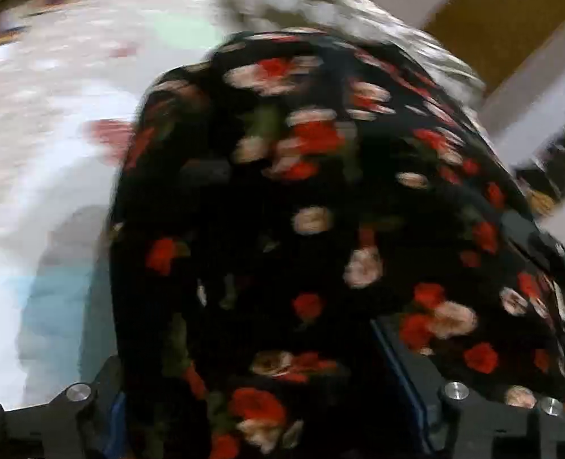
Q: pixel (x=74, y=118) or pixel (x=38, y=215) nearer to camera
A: Pixel (x=38, y=215)
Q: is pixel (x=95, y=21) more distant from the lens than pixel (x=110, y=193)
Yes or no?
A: Yes
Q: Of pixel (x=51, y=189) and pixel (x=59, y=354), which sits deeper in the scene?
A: Pixel (x=51, y=189)
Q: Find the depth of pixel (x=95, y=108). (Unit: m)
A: 0.198 meters
